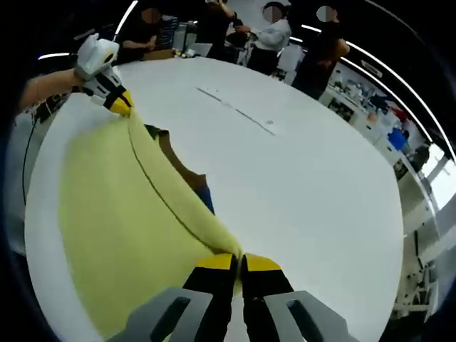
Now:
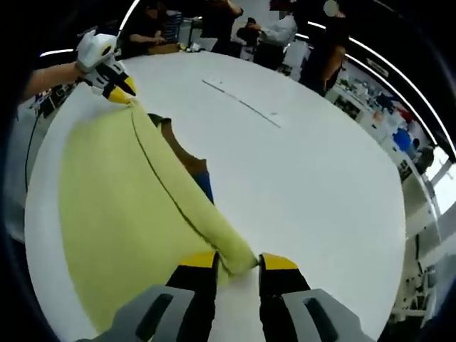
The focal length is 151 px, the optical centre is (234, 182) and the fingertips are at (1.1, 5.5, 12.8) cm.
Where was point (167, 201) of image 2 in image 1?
[168, 214]
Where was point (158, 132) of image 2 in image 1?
[156, 145]
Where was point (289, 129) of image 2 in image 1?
[285, 136]
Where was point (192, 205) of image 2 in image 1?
[194, 217]
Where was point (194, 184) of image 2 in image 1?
[196, 197]
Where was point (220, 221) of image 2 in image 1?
[221, 230]
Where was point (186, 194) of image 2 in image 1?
[187, 206]
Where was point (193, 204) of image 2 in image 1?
[194, 215]
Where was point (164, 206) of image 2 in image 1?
[164, 219]
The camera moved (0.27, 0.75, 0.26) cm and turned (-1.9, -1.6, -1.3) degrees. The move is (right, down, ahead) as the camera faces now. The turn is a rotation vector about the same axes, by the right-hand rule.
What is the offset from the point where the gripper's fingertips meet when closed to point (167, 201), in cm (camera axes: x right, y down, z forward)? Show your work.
Same point in image 1: (168, 214)
Lens distortion: small
Without the rotation = (168, 214) rotated by (1.9, 1.6, 1.3) degrees = (173, 207)
Disparity in x = 173 - 167 = 6 px, too small to triangulate
Depth by eye ~ 13.8 cm
Right of the camera ~ -6.6 cm
Down from the camera ~ 2.0 cm
Offset = (right, down, depth) - fingertips = (-6.6, 2.0, 13.8) - (1.1, 5.5, 12.8) = (-7.7, -3.5, 1.0) cm
Between the fingers? no
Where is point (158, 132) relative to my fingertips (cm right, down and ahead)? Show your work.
Same point in image 1: (156, 145)
Lens distortion: too large to triangulate
Depth by eye ~ 19.3 cm
Right of the camera ~ -11.2 cm
Down from the camera ~ -7.2 cm
Offset = (right, down, depth) - fingertips = (-11.2, -7.2, 19.3) - (1.1, 5.5, 12.8) = (-12.3, -12.7, 6.5) cm
Between the fingers? no
